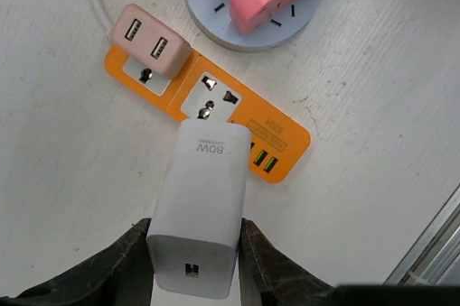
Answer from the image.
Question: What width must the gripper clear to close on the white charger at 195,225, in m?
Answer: 0.029 metres

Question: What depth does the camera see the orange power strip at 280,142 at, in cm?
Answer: 26.4 centimetres

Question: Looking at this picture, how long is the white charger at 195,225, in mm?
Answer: 73 millimetres

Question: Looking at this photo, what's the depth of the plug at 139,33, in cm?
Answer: 20.3 centimetres

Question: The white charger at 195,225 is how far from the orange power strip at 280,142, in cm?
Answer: 16.4 centimetres

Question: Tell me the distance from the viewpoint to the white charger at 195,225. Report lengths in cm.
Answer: 11.7 centimetres

